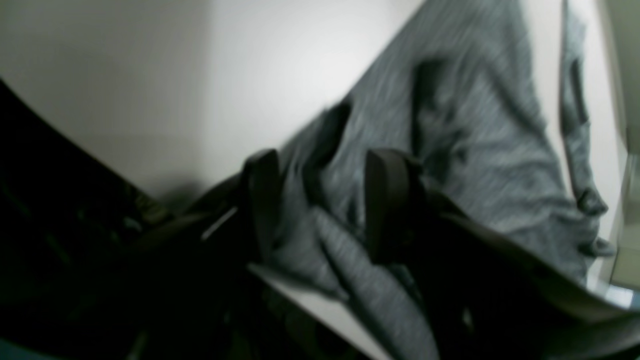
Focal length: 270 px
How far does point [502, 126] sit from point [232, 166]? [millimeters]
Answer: 268 millimeters
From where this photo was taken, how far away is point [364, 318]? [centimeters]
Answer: 18.2 centimeters
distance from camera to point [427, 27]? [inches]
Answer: 8.1 inches
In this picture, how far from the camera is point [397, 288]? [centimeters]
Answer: 18.2 centimeters
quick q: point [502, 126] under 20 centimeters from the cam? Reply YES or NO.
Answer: NO
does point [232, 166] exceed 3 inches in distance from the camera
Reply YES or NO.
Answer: YES
